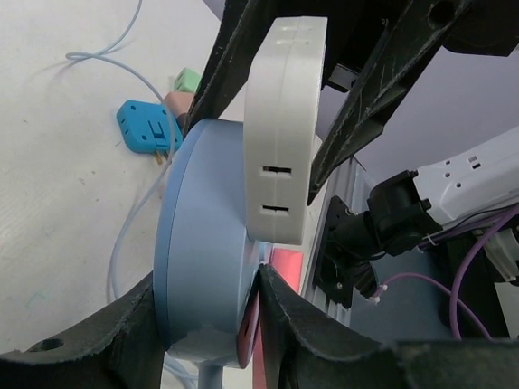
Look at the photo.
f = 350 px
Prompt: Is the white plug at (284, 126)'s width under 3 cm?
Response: Yes

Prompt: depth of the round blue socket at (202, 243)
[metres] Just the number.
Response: 0.107

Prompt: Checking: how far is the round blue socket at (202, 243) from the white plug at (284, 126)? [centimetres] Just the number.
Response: 4.4

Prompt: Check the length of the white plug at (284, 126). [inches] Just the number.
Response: 2.6

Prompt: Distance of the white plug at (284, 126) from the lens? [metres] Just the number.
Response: 0.084

